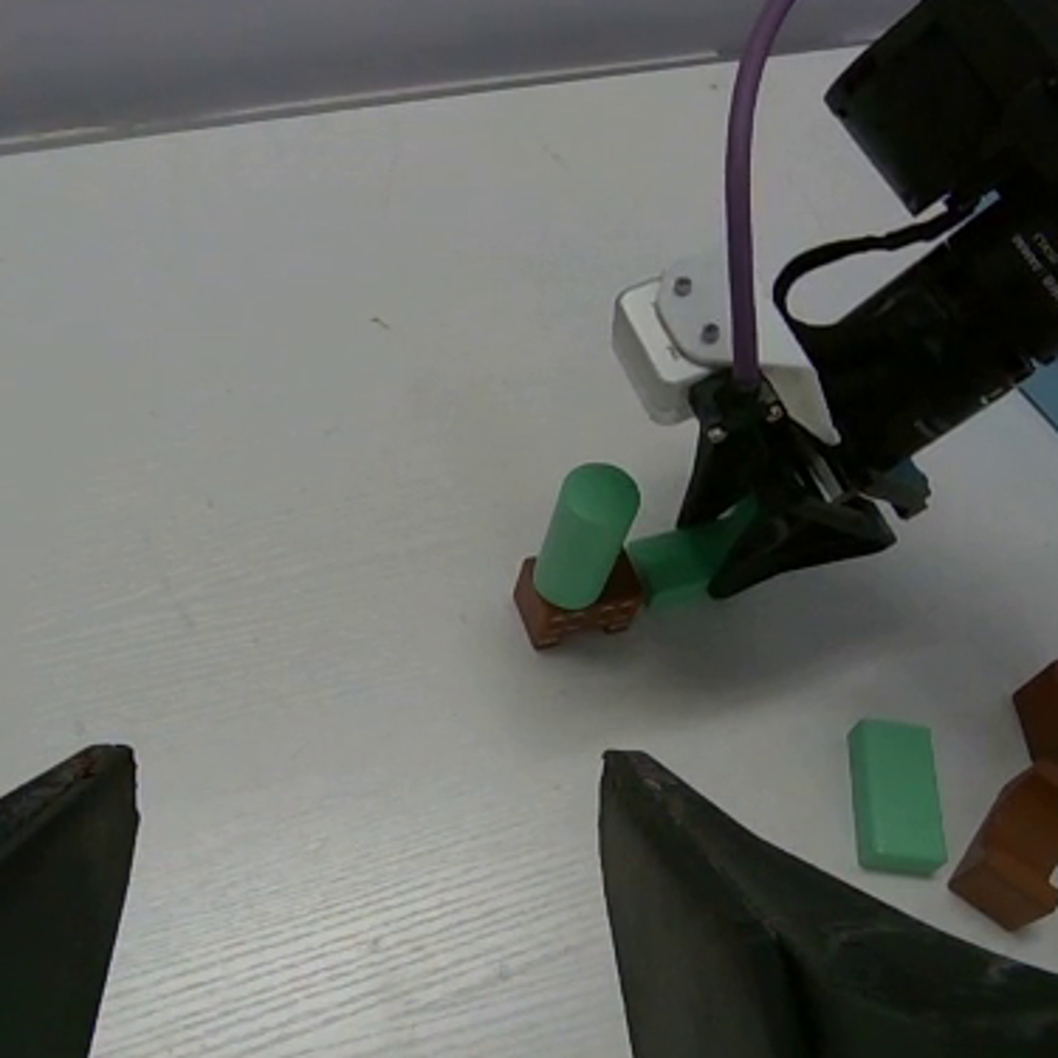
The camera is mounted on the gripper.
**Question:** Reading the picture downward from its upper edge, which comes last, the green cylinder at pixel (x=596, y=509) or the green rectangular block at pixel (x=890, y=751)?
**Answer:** The green rectangular block.

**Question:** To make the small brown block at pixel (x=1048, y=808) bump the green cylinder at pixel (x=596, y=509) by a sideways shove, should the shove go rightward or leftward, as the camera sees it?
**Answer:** Leftward.

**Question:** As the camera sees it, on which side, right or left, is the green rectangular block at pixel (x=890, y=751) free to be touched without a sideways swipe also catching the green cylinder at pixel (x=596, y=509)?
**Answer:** Right.

